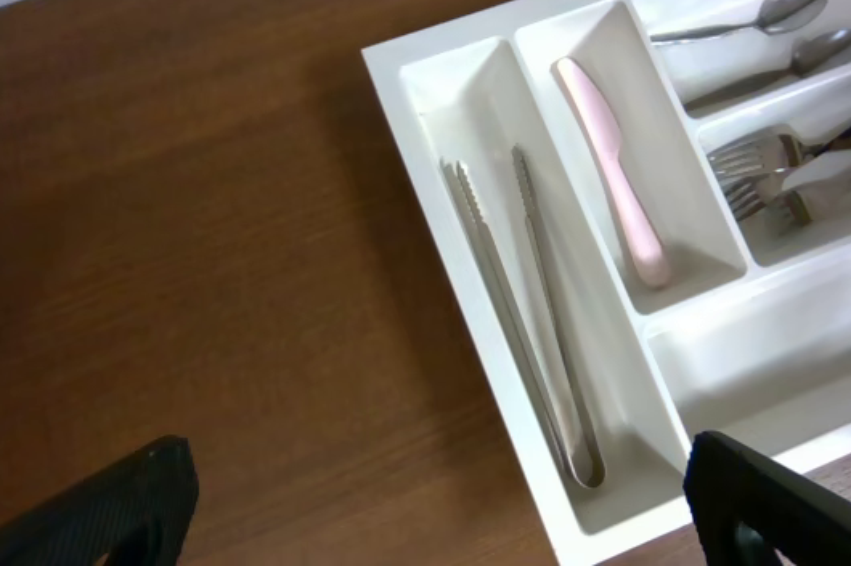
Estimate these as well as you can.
Q: how far are the fingertips from the spoon at column 793, row 15 (inches)? Reply in plain English.
Answer:
The spoon at column 793, row 15 is 17.7in away.
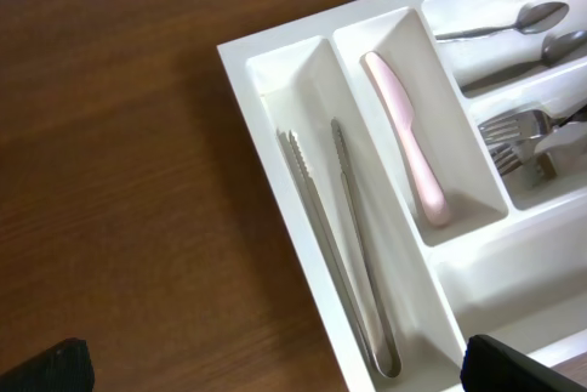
Q: how far are the fingertips from the spoon at column 576, row 40 (inches)? Reply in plain English.
Answer:
The spoon at column 576, row 40 is 17.7in away.
